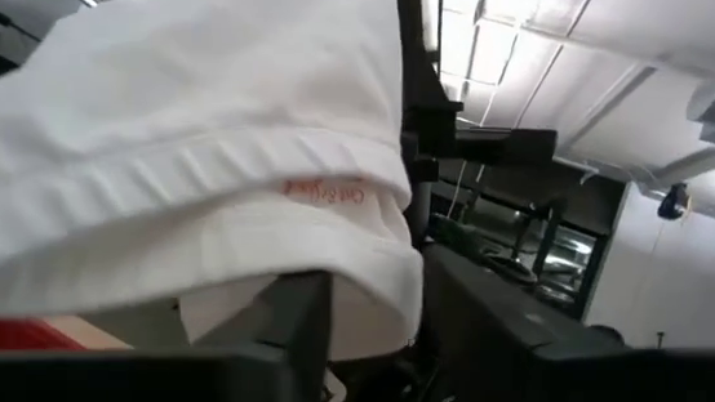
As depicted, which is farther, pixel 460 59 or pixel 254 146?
pixel 460 59

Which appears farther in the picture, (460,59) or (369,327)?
(460,59)

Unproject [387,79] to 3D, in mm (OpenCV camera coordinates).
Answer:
(9, -36, 123)

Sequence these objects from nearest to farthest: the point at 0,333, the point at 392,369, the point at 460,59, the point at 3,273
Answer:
the point at 3,273, the point at 392,369, the point at 0,333, the point at 460,59

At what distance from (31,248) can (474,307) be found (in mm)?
93

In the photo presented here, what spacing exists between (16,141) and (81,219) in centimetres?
3.2

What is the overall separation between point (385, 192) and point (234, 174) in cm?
4.2

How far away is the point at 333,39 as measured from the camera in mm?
116

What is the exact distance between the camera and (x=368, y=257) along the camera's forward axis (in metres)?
0.100

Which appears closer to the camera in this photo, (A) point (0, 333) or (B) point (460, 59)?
(A) point (0, 333)

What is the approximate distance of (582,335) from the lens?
63 mm

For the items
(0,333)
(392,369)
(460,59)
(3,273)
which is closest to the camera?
(3,273)

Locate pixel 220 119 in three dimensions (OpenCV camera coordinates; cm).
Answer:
(-3.4, -2.0, 10.0)

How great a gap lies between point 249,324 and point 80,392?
0.101 ft

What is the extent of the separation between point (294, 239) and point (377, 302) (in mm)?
29

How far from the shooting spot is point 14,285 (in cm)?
9.0

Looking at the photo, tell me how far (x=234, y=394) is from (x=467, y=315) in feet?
0.170

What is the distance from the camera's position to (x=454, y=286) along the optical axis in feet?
0.277

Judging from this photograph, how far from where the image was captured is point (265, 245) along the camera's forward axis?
0.089 m

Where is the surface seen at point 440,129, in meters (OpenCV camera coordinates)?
(0.045, -0.039, 0.228)

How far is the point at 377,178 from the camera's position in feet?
0.363

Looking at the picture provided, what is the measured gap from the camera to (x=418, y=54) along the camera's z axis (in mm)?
233

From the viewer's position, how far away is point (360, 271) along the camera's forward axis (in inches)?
3.81
